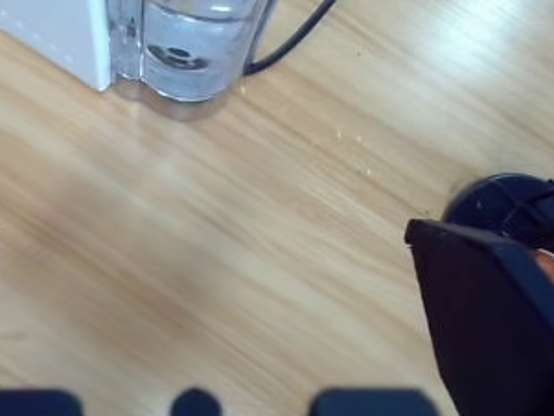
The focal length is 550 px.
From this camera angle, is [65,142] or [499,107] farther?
[499,107]

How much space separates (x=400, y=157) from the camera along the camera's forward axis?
1.258 feet

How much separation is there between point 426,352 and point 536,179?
14.1 centimetres

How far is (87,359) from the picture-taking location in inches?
11.47

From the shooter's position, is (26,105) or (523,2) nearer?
(26,105)

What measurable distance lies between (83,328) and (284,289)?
122 mm

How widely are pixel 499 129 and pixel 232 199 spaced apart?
0.195 metres

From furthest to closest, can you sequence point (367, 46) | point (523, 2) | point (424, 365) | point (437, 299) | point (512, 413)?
1. point (523, 2)
2. point (367, 46)
3. point (424, 365)
4. point (437, 299)
5. point (512, 413)

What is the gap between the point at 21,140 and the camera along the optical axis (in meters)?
0.320

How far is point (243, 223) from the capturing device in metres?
0.341

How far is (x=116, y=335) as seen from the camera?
0.983 feet

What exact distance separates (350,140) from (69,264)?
19.8 centimetres

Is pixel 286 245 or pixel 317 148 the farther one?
pixel 317 148

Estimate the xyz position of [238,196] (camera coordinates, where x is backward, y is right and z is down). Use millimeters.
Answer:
(-346, -24, -7)

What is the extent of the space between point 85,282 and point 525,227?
0.909 feet

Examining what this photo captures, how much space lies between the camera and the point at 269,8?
0.309 metres

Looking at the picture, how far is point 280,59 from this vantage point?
1.253ft

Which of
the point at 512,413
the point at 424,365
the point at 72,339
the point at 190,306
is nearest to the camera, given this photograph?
the point at 512,413

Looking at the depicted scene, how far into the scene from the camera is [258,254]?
1.106 feet

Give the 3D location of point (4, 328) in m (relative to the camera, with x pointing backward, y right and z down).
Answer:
(-0.284, -0.152, 0.067)

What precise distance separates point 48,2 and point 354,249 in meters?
0.226

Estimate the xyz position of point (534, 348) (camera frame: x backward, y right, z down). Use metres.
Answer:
(-0.083, 0.037, 0.021)

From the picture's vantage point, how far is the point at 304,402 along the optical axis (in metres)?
0.317
